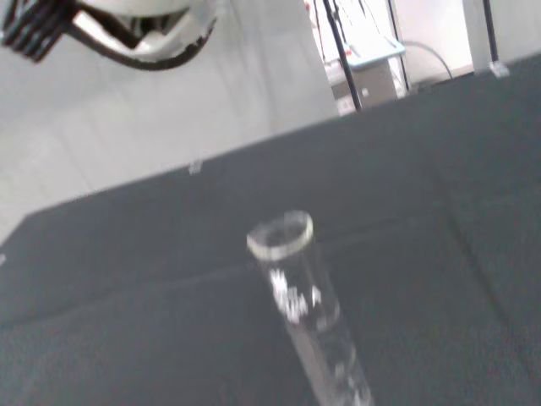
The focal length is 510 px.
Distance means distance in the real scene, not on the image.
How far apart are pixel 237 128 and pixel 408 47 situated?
1.013 m

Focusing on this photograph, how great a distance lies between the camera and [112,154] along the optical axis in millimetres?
1729

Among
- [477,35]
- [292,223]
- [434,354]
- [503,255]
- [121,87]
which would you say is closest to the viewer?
[292,223]

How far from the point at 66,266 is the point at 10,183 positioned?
1144mm

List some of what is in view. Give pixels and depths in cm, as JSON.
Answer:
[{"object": "pale grey wall", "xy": [169, 127], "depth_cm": 173.5}]

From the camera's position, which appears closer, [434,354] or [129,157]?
[434,354]

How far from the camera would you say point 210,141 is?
5.852 feet

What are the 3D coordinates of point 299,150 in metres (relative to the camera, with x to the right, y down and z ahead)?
(0.041, -0.082, 0.788)

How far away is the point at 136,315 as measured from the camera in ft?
1.856

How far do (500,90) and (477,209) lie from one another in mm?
288

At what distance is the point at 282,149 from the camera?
0.811m

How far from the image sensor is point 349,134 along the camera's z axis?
0.771 metres

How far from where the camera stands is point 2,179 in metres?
1.700

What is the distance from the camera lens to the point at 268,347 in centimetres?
45.6

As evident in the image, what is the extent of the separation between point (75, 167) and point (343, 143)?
122.5 cm

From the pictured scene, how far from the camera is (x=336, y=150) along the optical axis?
744mm

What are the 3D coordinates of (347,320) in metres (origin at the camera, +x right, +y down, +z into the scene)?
(0.065, 0.101, 0.451)

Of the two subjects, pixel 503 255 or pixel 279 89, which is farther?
pixel 279 89
